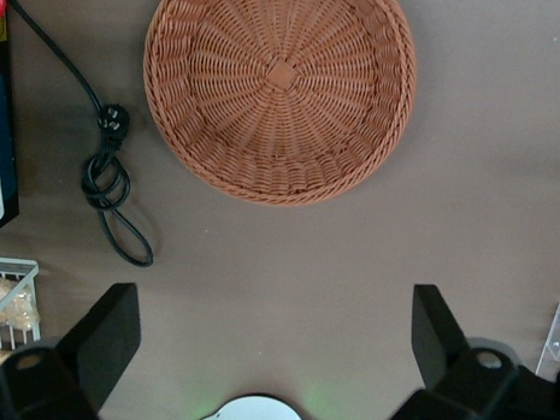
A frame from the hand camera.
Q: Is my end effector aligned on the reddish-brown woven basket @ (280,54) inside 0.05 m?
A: Nope
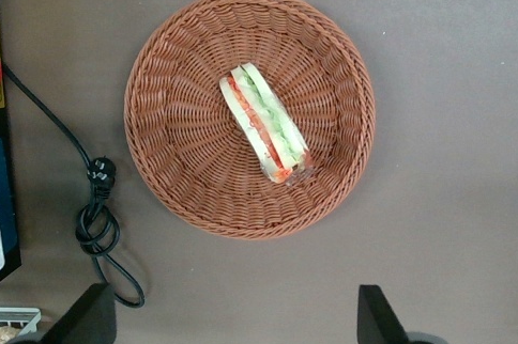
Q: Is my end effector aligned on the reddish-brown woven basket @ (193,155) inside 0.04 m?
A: Nope
